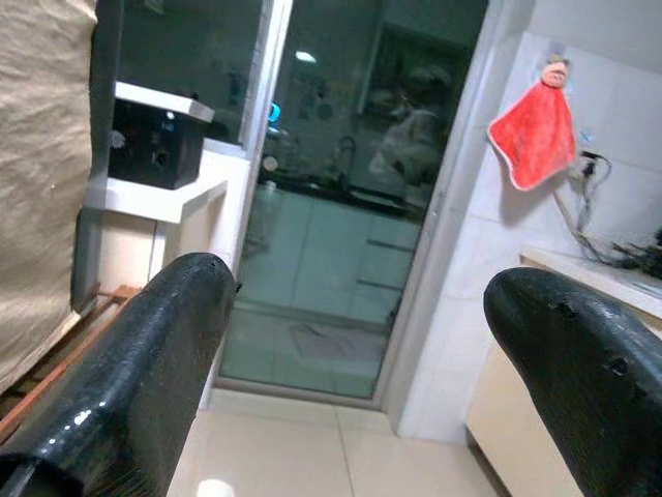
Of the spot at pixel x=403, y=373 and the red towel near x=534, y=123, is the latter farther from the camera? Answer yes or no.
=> no
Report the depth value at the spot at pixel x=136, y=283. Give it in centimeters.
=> ~68.9 cm
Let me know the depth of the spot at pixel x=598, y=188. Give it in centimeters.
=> ~110.4 cm
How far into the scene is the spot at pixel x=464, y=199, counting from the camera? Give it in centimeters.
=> ~114.3 cm
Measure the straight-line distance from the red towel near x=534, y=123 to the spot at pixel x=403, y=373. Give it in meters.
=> ~0.798 m
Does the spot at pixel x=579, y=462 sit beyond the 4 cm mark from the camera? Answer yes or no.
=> yes
